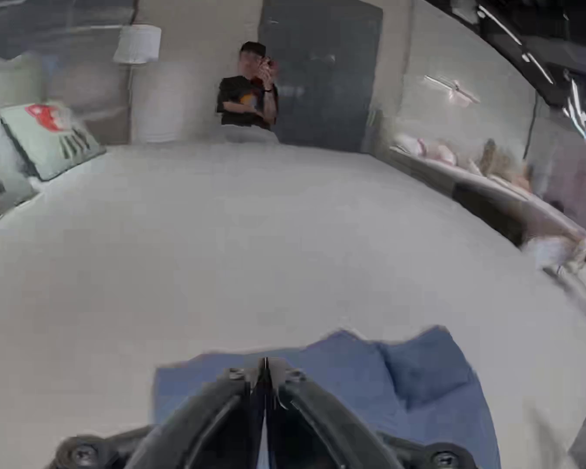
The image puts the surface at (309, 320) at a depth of 23.1 cm.
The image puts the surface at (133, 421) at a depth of 11.5 cm.
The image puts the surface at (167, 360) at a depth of 16.8 cm.
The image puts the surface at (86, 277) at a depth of 23.6 cm.
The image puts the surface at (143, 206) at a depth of 43.0 cm.
